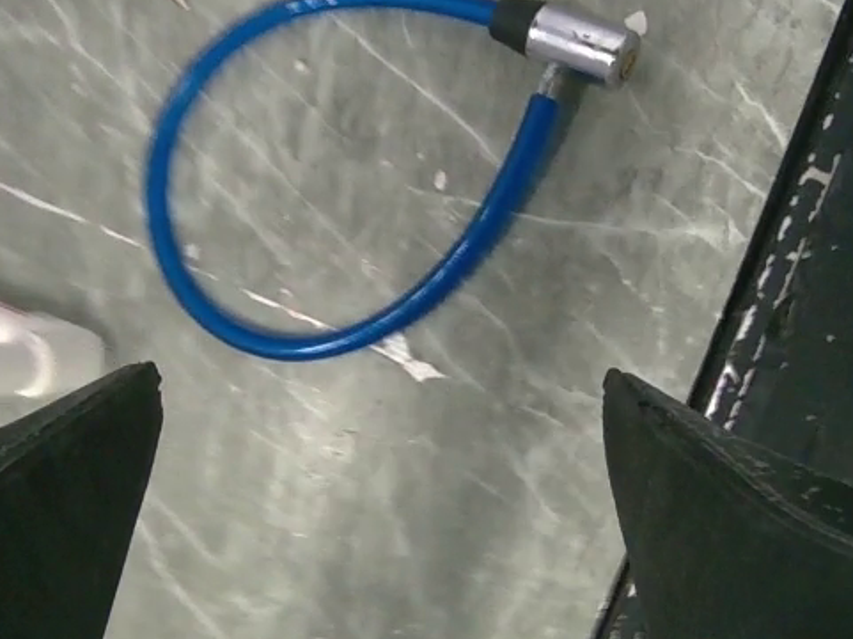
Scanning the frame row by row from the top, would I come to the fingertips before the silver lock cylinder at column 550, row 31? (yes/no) No.
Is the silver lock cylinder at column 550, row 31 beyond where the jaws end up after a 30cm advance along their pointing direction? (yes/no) No.
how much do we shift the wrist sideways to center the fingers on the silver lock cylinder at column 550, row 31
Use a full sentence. Centering the tool tip on the silver lock cylinder at column 550, row 31 calls for a sideways translation of 6.1cm to the right.
